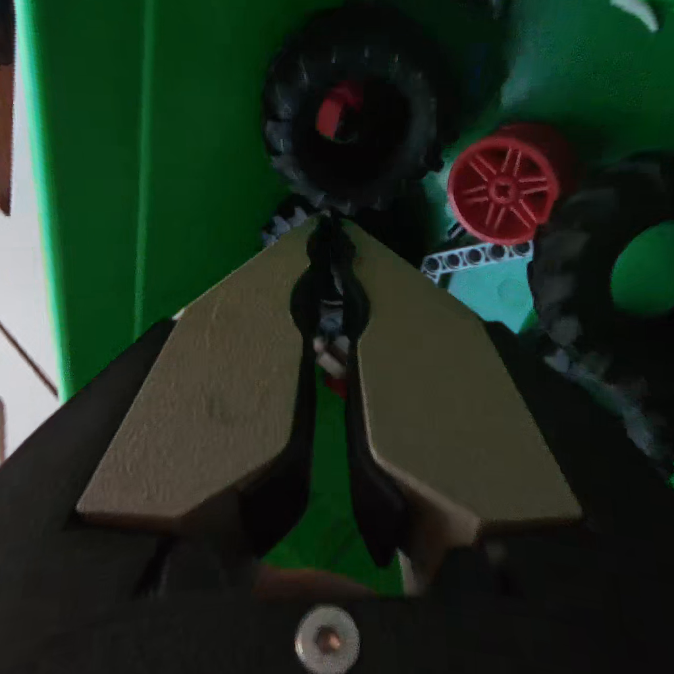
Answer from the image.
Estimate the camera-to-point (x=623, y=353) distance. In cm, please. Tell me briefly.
It's 12.8 cm away.

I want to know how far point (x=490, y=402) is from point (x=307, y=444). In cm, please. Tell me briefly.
~2.8 cm

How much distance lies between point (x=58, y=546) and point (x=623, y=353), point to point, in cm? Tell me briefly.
My estimate is 12.0 cm.

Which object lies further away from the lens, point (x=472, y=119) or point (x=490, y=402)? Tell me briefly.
Point (x=472, y=119) is the more distant one.

